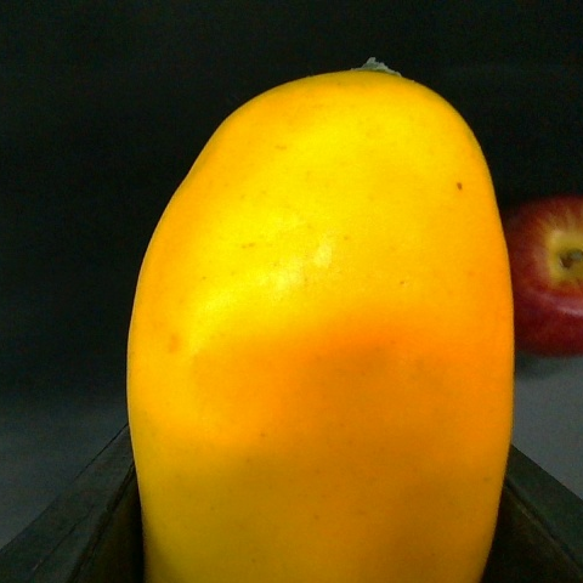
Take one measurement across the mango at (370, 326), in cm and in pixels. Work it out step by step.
Physical size ≈ 5.5 cm
Endpoints: (130, 326), (513, 326)
Apparent size = 513 - 130 = 383 px
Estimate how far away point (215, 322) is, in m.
0.06
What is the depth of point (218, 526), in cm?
6.2
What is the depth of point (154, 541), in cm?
6.9
